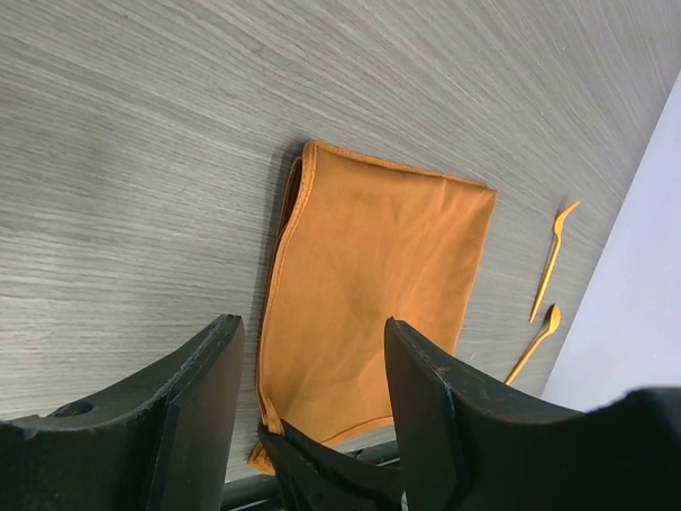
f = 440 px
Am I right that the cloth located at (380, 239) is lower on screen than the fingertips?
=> no
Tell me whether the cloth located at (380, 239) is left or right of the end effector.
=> right
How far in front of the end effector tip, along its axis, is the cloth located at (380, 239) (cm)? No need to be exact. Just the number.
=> 15
